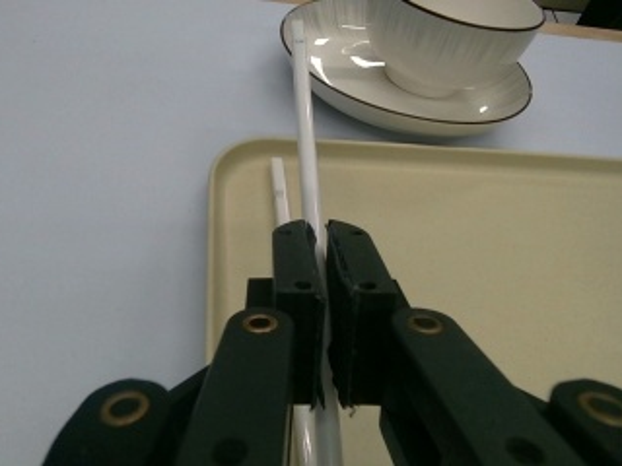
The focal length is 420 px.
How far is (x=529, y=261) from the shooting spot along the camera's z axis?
23.1cm

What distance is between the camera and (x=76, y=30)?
0.990ft

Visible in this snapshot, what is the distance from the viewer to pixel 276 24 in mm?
368

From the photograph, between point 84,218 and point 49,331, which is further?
point 84,218

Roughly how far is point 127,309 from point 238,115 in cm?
15.0

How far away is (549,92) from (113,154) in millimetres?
352

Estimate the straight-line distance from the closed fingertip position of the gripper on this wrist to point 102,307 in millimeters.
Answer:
101

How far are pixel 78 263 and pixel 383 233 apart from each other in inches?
5.76

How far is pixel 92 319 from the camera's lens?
16.1 cm

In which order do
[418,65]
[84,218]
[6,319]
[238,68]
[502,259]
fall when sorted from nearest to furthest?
1. [6,319]
2. [84,218]
3. [502,259]
4. [418,65]
5. [238,68]

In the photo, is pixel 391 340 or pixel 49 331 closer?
pixel 391 340

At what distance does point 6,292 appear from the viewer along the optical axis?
0.524 feet

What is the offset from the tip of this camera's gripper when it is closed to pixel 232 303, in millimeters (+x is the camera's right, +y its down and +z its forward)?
(-33, 22, 63)

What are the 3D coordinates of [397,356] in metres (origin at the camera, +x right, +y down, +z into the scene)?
(0.014, 0.020, 0.070)

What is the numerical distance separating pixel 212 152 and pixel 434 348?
0.200 m

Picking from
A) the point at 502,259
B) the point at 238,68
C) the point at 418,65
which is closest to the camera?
the point at 502,259

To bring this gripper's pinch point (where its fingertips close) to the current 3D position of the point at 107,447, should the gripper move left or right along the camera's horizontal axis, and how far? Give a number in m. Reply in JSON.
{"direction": "left", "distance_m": 0.024}

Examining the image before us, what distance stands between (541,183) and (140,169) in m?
0.244

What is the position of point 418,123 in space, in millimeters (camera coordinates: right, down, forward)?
(62, -64, 250)

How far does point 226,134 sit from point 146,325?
13.2 centimetres

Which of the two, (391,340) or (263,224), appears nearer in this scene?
(391,340)

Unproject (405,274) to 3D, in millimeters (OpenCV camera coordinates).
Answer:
(45, 20, 207)

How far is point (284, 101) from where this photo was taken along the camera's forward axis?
289 mm

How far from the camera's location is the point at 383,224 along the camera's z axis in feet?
0.742

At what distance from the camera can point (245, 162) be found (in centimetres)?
23.1

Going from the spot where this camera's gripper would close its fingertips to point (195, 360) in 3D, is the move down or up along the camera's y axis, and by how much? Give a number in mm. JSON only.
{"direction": "down", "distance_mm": 42}

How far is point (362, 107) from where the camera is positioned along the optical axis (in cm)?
24.9
